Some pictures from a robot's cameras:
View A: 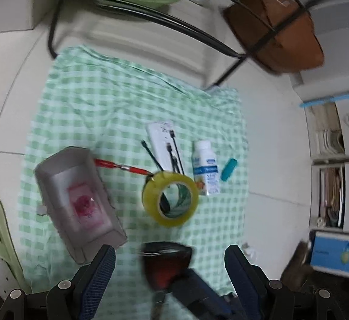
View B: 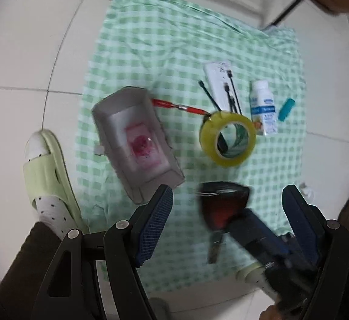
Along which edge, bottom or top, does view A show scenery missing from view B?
Top.
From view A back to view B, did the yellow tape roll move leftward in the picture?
No.
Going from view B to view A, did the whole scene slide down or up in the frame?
Down.
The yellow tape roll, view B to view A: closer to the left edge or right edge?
Left edge.
